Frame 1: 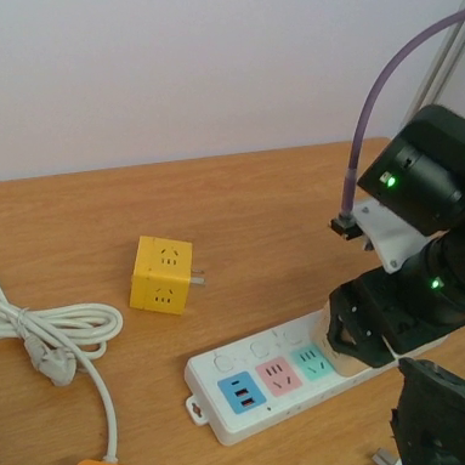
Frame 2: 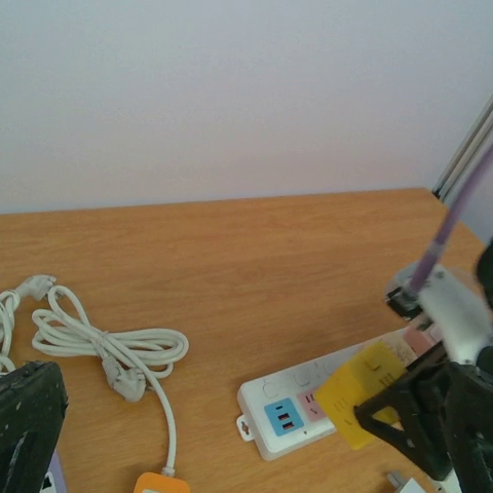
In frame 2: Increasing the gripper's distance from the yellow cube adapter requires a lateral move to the left.
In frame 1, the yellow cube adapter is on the left.
